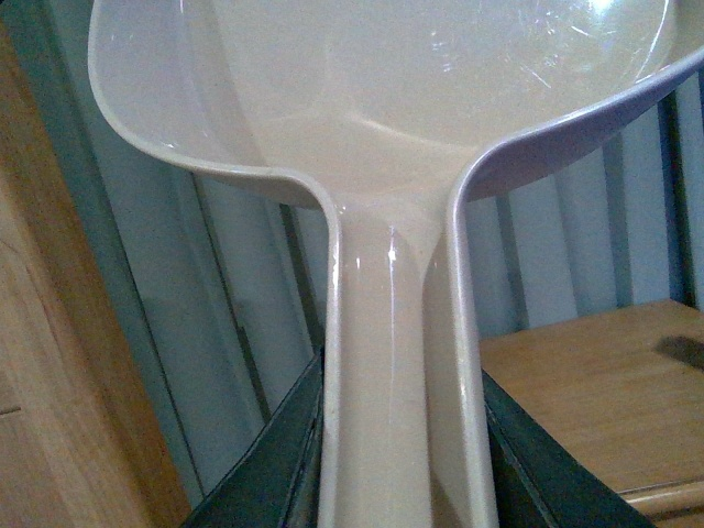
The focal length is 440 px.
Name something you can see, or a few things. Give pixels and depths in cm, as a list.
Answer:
- beige plastic dustpan (385, 99): 17.6 cm

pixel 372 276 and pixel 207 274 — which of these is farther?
pixel 207 274

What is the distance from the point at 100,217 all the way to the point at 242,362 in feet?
1.115

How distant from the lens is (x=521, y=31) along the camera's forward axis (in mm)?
168

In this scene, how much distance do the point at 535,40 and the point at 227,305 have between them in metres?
0.683

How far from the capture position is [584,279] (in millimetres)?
771

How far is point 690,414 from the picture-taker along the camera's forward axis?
49.5 cm

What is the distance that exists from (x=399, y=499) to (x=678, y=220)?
2.820 ft

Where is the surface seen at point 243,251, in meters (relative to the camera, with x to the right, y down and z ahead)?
(-0.183, -0.032, 0.746)

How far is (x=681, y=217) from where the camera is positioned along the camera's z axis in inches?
28.60

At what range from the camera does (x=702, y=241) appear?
2.361 ft

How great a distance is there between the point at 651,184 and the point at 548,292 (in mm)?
239

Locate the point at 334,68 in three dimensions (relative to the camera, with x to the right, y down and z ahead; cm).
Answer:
(-0.7, -8.5, 18.5)

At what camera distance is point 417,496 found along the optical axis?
0.259 ft

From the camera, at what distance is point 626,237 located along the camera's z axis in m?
0.743

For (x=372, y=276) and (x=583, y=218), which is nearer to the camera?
(x=372, y=276)

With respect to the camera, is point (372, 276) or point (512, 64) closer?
point (372, 276)

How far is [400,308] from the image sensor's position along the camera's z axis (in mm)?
93
